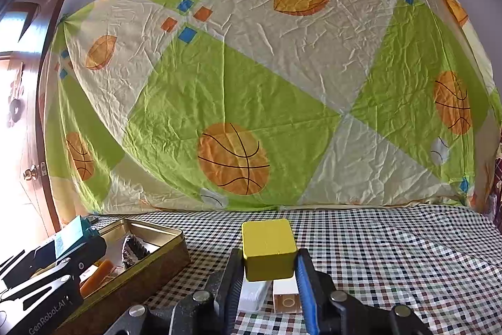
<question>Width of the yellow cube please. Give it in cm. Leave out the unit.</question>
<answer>2.9</answer>
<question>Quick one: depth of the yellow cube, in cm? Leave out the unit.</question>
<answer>11.8</answer>
